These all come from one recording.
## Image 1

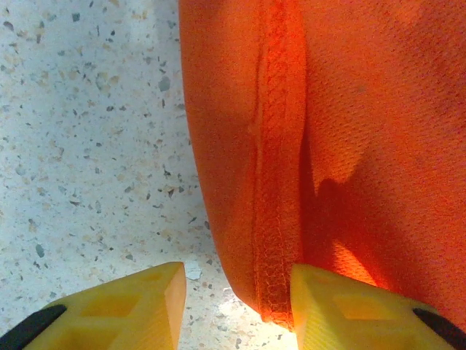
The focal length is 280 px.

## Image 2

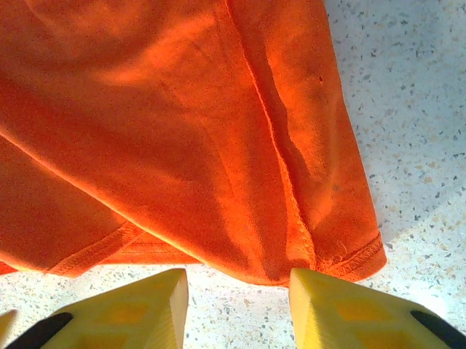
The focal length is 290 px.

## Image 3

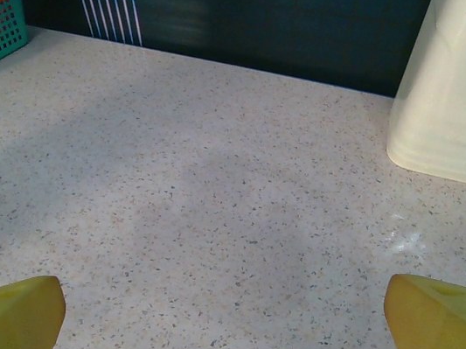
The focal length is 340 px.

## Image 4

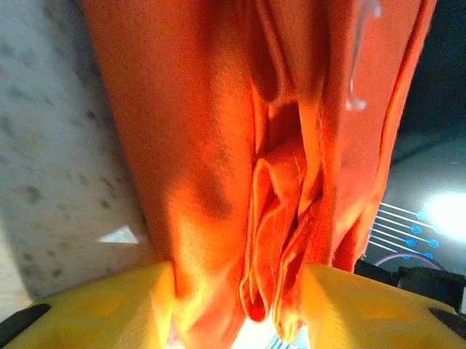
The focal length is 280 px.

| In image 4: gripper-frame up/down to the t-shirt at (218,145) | Up by 4.3 centimetres |
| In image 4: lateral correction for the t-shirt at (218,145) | Left by 0.6 centimetres |
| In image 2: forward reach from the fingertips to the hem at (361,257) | 5.2 centimetres |
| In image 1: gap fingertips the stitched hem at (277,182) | 3.5 centimetres |
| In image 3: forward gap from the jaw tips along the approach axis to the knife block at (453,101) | 23.0 centimetres |
